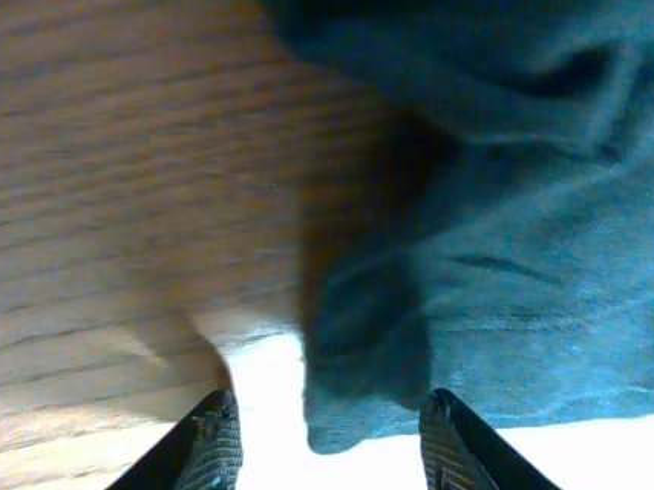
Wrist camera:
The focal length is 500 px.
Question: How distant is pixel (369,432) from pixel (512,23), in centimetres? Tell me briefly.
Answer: The straight-line distance between pixel (512,23) and pixel (369,432) is 7.9 cm.

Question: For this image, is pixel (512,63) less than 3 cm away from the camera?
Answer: nope

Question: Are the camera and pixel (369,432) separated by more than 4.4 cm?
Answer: yep

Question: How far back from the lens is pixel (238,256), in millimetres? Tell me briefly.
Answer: Pixel (238,256) lies at roughly 86 mm from the camera.

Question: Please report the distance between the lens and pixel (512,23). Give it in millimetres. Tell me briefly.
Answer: Pixel (512,23) sits 66 mm from the camera.

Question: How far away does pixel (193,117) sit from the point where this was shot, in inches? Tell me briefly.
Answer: Pixel (193,117) sits 3.0 in from the camera.

